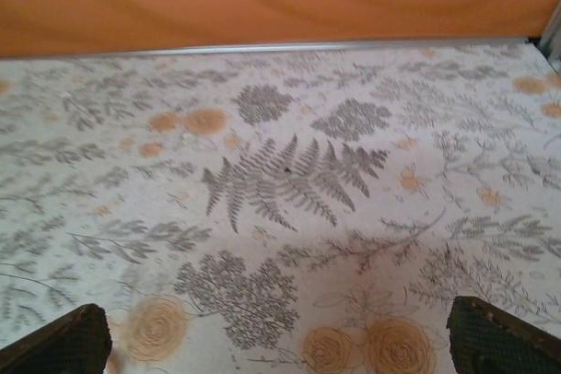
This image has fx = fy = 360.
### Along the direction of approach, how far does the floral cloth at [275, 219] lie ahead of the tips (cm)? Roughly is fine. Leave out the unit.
16

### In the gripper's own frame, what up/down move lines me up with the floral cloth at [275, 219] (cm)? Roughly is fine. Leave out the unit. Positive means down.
6

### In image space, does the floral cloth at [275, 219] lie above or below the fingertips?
above

